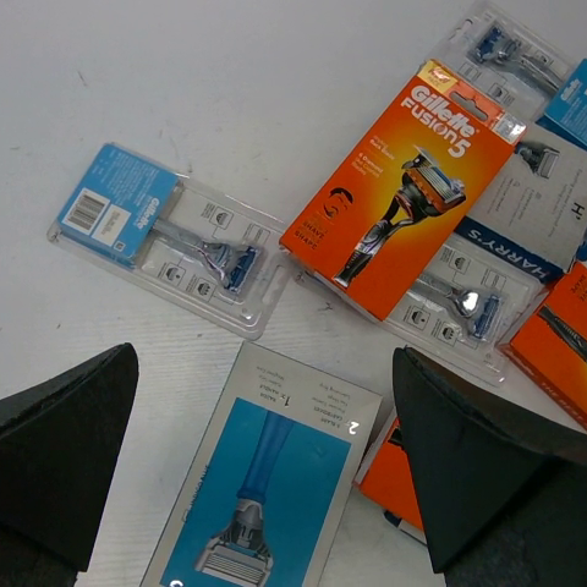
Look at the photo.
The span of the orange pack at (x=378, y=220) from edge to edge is ninety-seven millimetres.
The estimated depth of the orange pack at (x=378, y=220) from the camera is three hundred sixty-five millimetres.
